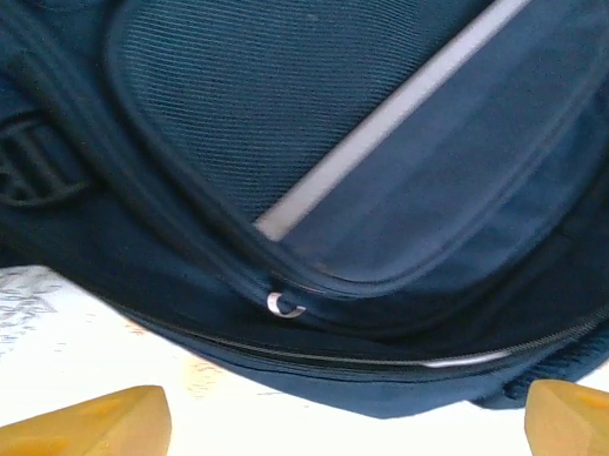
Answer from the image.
Distance of the bag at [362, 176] from the gripper fingertips, in m? Return JSON. -> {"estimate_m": 0.107}
